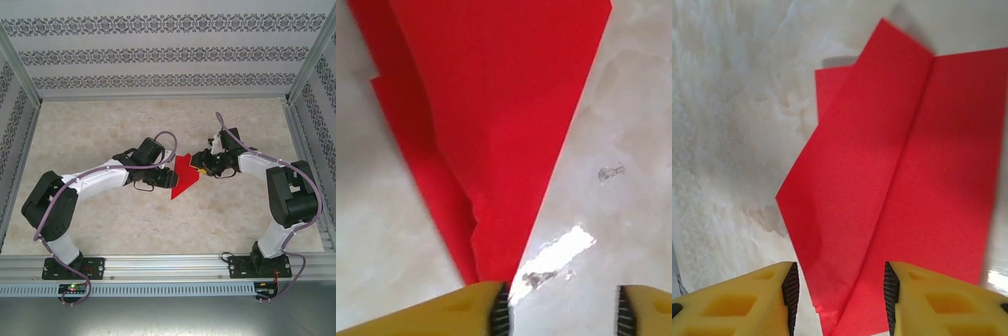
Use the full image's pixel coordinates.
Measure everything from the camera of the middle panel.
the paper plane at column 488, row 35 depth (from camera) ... 16.8 cm
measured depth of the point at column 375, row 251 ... 15.9 cm
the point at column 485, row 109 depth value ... 16.9 cm
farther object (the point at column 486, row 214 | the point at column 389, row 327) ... The point at column 486, row 214
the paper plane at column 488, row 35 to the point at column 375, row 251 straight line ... 8.7 cm
